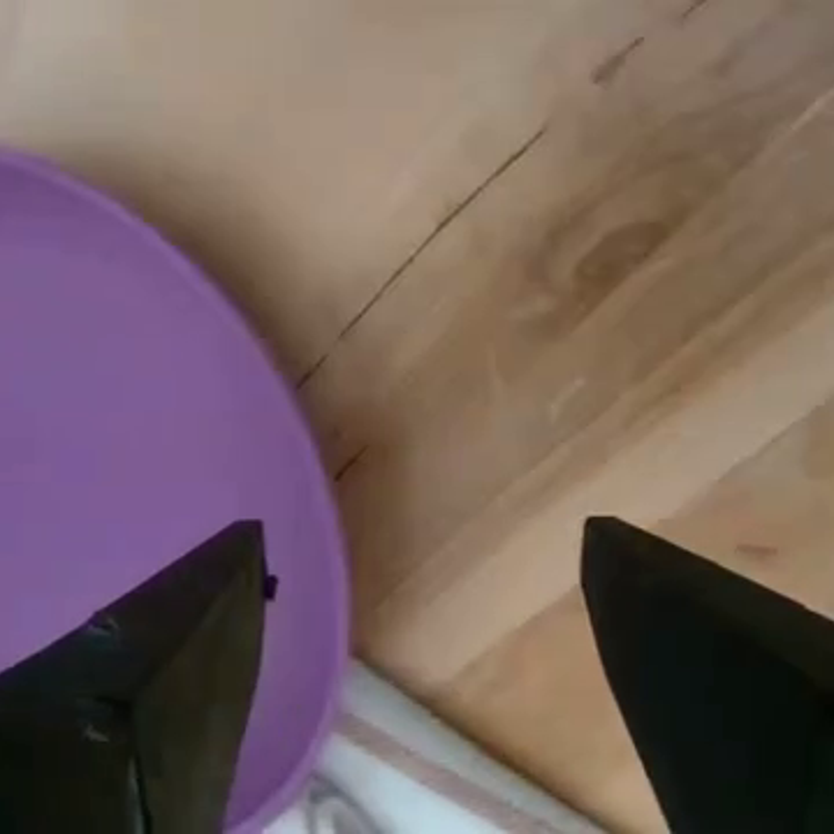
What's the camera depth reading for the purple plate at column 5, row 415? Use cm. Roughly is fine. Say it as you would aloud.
twenty-two centimetres
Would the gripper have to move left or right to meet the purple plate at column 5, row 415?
left
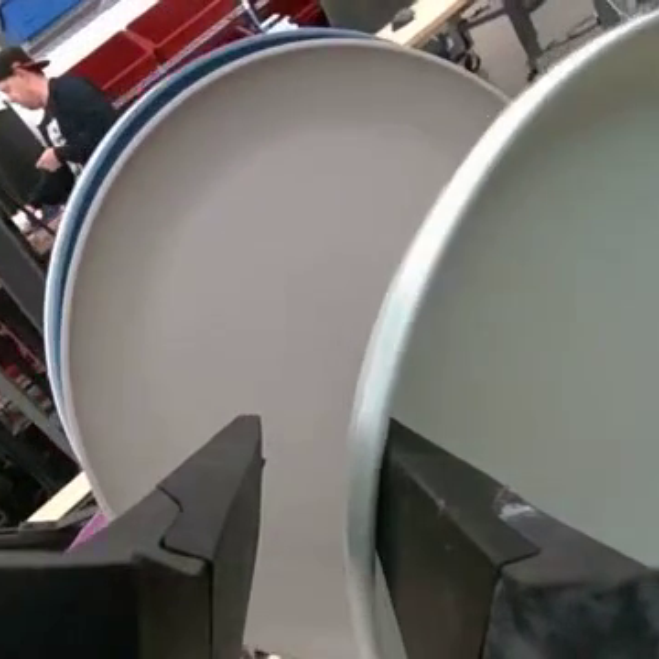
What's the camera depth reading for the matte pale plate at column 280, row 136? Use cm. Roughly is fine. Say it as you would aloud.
twenty-four centimetres
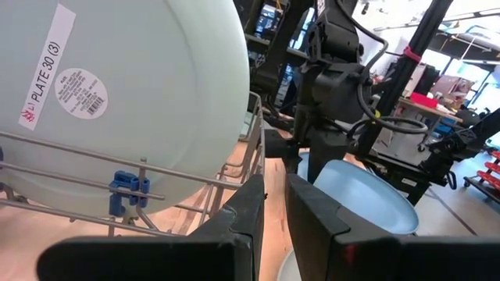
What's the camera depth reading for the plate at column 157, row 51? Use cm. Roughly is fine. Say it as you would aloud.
fifteen centimetres
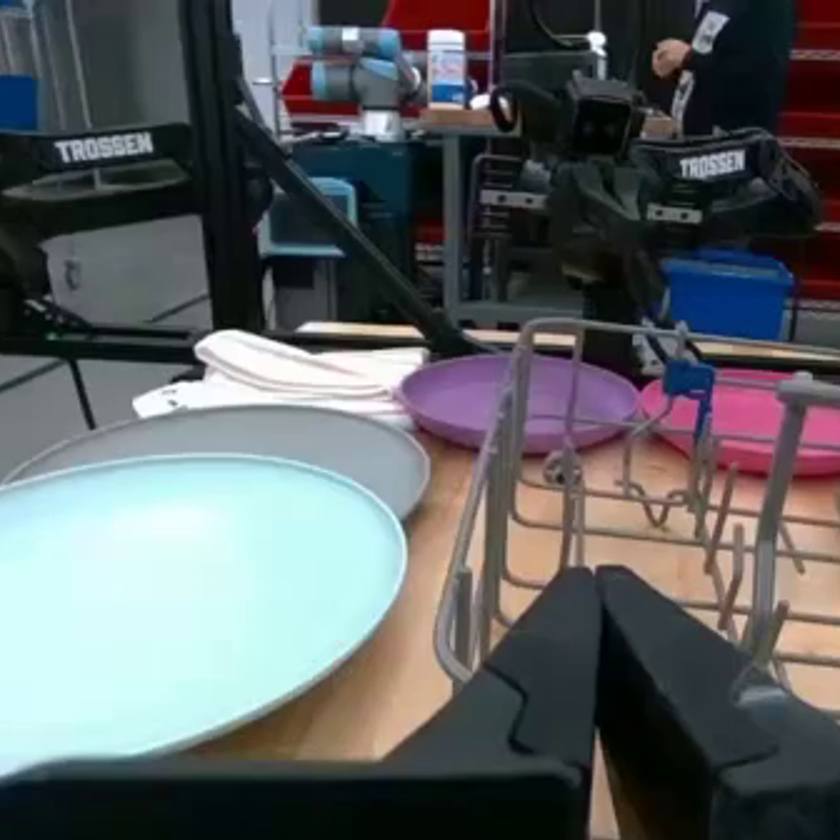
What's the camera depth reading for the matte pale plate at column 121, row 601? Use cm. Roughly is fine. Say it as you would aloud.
forty-two centimetres
